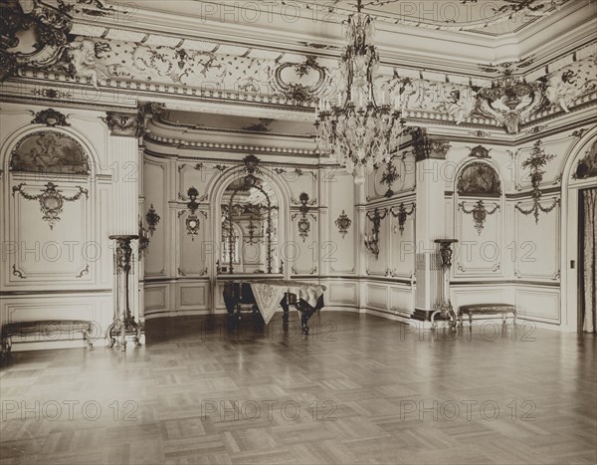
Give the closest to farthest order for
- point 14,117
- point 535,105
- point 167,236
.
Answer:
point 14,117 → point 535,105 → point 167,236

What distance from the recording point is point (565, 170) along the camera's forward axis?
762 centimetres

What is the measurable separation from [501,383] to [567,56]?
15.9 feet

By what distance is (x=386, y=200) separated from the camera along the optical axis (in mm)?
9570

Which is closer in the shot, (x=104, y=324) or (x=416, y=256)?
(x=104, y=324)

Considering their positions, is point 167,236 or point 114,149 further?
point 167,236

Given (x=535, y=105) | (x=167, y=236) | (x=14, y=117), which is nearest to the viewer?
(x=14, y=117)

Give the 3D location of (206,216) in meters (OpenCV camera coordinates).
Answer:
(-1.86, -0.32, 10.04)

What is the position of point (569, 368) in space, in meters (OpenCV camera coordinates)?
(2.79, 1.40, 5.11)

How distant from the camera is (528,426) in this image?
3412mm

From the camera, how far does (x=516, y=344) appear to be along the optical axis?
6.55 metres

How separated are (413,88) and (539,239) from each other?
323 cm

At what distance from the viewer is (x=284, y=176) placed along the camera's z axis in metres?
10.6

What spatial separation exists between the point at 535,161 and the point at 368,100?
3.98 metres

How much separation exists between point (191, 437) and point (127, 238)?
354 cm

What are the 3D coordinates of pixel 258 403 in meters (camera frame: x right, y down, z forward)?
(-0.32, 1.36, 3.96)

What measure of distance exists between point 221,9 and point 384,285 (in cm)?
573

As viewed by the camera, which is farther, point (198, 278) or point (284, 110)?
point (198, 278)

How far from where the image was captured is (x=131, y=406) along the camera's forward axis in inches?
154

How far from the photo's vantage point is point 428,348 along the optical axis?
6242 mm

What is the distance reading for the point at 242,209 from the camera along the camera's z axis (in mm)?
10477

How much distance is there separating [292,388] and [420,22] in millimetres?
4913

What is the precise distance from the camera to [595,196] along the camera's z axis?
23.9ft
